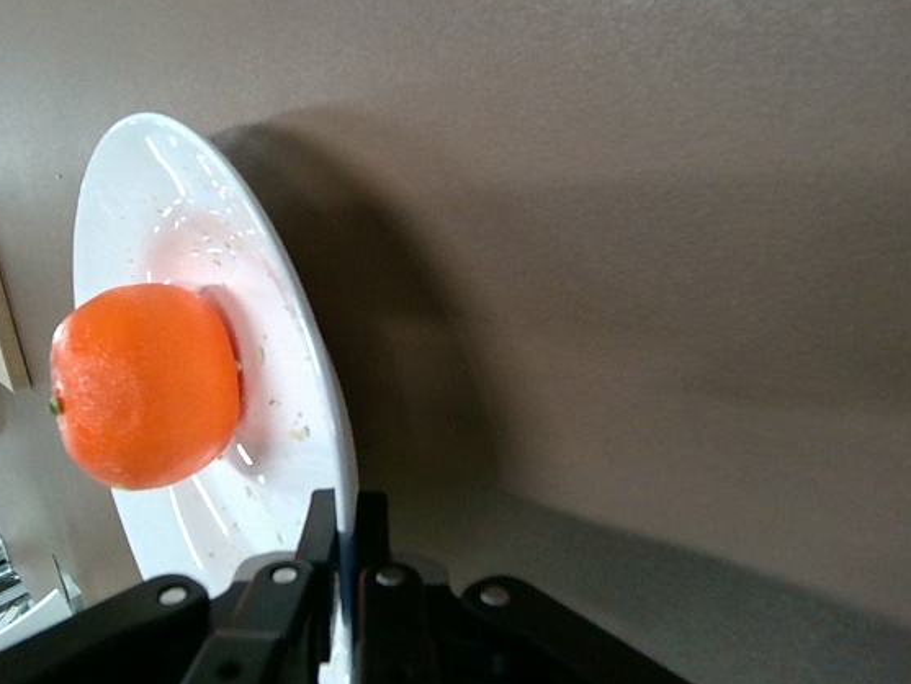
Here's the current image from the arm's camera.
Prompt: Which border of the image, right or left, is farther from the orange at pixel (143, 359)?
Response: right

Prompt: If you swept your gaze across the photo from one side edge to the other, which edge, left or right, should you start from to reach the white plate at pixel (166, 211) as early as possible?
Response: left

